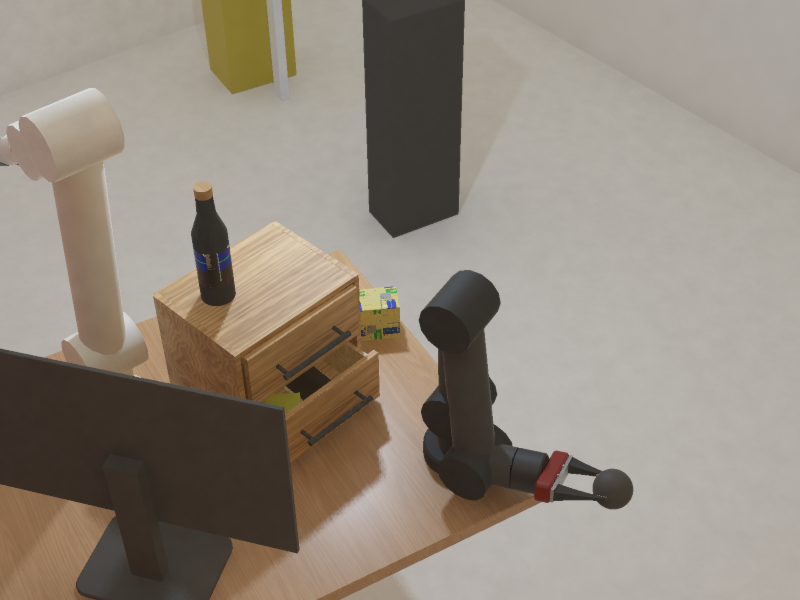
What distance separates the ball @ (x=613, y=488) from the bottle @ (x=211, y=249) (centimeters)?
approximately 76 cm
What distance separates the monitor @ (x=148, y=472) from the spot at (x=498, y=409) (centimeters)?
approximately 169 cm
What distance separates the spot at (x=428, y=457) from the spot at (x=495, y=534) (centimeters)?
approximately 100 cm
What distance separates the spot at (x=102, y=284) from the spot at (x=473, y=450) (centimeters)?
approximately 67 cm
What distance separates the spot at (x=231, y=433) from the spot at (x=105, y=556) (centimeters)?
approximately 46 cm
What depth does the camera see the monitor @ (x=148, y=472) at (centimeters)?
approximately 179 cm
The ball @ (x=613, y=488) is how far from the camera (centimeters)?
approximately 195 cm
